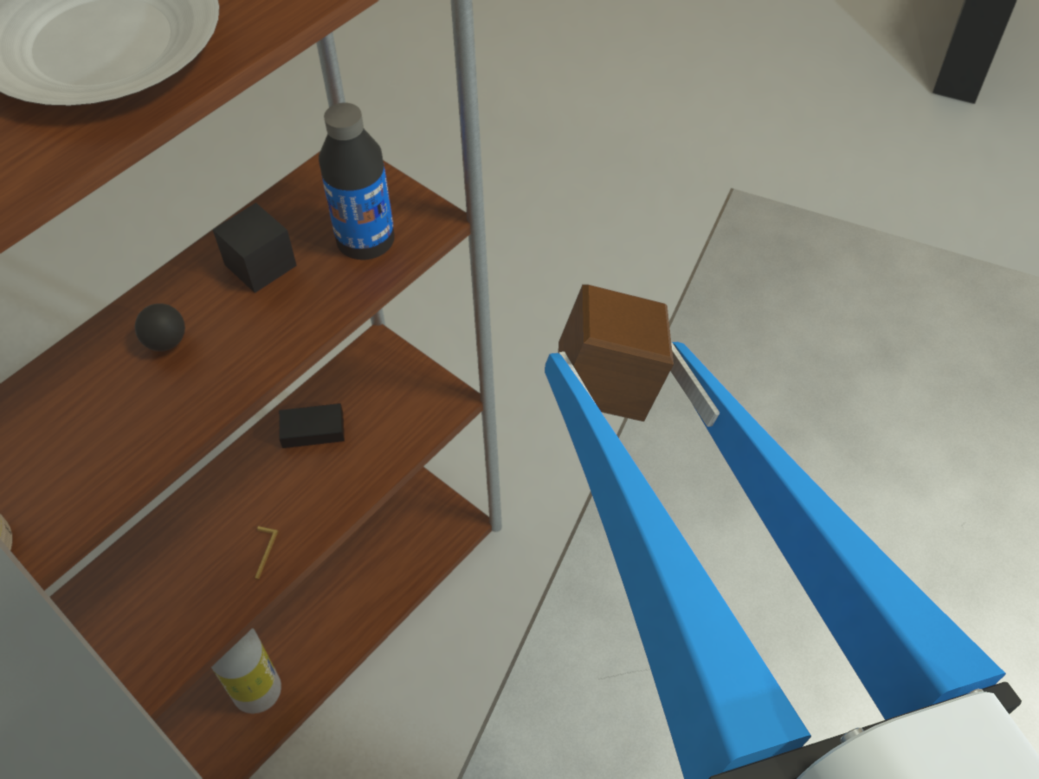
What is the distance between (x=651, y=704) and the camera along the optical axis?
424mm

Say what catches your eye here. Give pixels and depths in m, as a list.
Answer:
- block (619, 349): 0.293 m

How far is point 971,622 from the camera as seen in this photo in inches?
17.37

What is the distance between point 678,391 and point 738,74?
5.448 feet

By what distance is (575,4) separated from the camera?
2157mm

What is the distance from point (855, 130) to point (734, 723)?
1.88 metres

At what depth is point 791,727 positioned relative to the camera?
0.22m

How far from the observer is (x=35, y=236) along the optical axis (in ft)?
5.98

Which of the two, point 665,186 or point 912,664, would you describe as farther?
point 665,186

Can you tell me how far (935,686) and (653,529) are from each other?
7.0 centimetres

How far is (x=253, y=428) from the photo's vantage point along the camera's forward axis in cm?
123.5

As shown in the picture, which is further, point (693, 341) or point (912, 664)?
point (693, 341)

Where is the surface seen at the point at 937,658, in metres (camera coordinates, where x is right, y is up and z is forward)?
(0.093, -0.060, 0.248)

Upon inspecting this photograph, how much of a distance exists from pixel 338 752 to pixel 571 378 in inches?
45.25

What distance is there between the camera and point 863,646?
0.858 ft

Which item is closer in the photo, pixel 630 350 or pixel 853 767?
pixel 853 767

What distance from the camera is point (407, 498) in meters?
1.51

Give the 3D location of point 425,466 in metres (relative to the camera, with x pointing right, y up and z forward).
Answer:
(-0.131, -0.108, 1.558)
